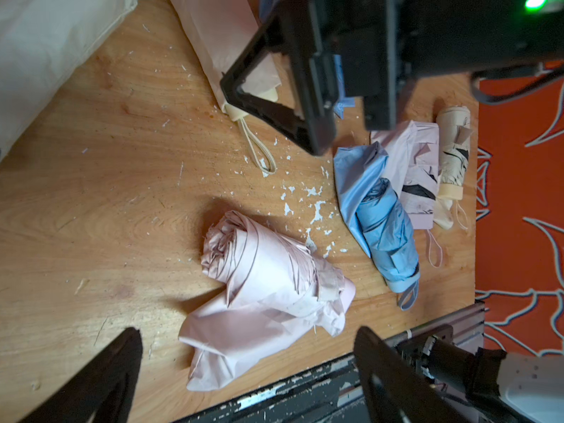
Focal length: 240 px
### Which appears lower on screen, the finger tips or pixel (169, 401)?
Pixel (169, 401).

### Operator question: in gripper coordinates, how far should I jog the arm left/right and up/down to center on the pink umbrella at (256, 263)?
0.8 centimeters right, 4.5 centimeters down.

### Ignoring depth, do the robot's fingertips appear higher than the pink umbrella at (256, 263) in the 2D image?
No.

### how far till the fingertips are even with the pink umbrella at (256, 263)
9.6 centimeters.

